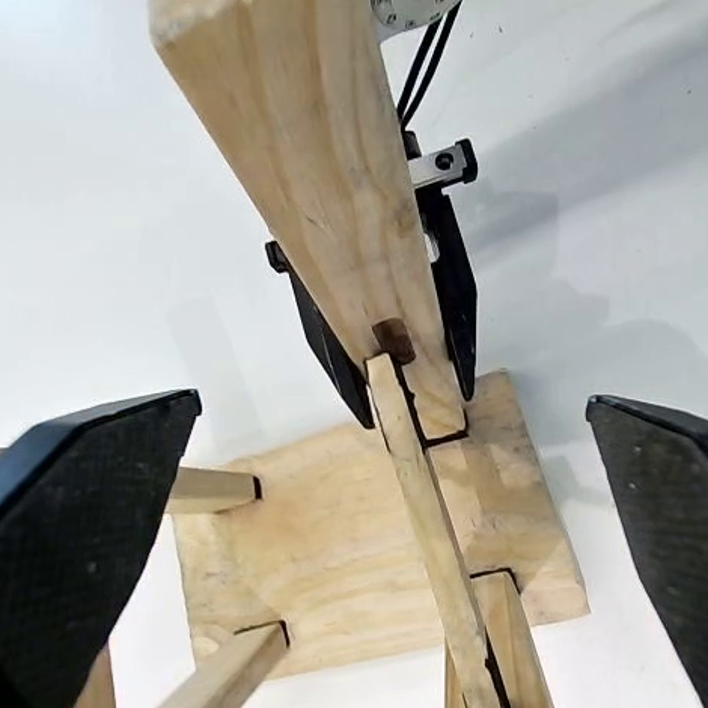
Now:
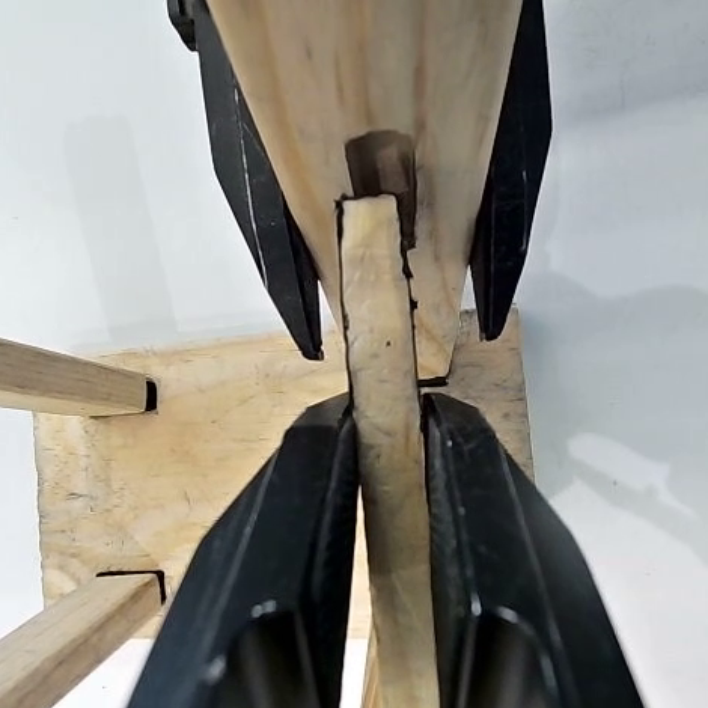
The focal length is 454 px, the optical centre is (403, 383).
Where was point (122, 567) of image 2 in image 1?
[253, 623]
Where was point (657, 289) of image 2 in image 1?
[609, 331]
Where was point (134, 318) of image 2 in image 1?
[235, 433]
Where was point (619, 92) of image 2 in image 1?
[545, 201]
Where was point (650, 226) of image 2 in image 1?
[591, 287]
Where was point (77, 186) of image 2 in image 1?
[180, 348]
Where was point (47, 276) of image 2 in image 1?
hidden
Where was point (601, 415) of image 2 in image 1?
[592, 432]
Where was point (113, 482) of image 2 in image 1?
[242, 557]
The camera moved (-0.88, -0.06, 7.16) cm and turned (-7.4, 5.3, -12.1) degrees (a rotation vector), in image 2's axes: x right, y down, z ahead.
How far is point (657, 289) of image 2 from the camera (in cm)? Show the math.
In image 1: (609, 331)
Lens distortion: small
Corrected for the turn = (609, 331) rotated by (7.4, -5.3, 12.1) degrees = (576, 313)
Shift in x = 576 - 657 = -81 px
Pixels from centre = 576 - 403 = 173 px
Depth = (focal length * move right - pixels from centre * move ahead) / shift = (454 * (-0.88) - 173 * 7.16) / (-81) = (-399.52 - 1238.68) / (-81) = -1638.2 / (-81) = 20.2 cm
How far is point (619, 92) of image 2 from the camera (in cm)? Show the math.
In image 1: (545, 201)
Lens distortion: small
Corrected for the turn = (545, 201) rotated by (7.4, -5.3, 12.1) degrees = (549, 167)
Shift in y = 167 - 92 = 75 px
Pixels from centre = 167 - 383 = -216 px
Depth = (focal length * move down - pixels from centre * move ahead) / shift = (454 * (-0.06) - (-216) * 7.16) / 75 = (-27.24 - (-1546.56)) / 75 = 1519.32 / 75 = 20.3 cm
